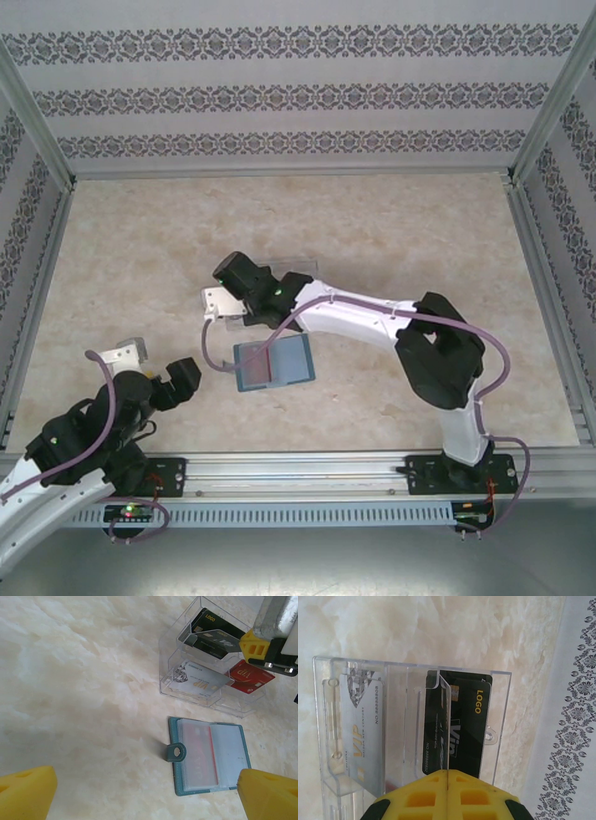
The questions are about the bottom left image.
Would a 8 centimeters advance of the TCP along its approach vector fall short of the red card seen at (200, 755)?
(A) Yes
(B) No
(A) Yes

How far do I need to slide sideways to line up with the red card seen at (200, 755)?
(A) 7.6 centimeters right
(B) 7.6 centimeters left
(A) 7.6 centimeters right

